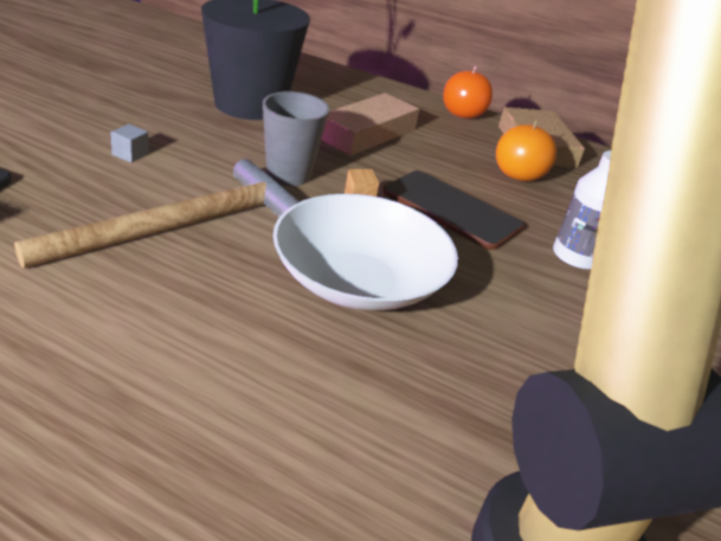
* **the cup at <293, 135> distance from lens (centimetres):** 76.9
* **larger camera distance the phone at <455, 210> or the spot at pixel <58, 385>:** phone at <455, 210>
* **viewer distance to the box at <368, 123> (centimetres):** 90.9
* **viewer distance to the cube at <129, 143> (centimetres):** 79.1
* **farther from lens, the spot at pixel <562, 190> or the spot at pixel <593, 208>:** spot at pixel <562, 190>
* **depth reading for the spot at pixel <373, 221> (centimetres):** 73.6
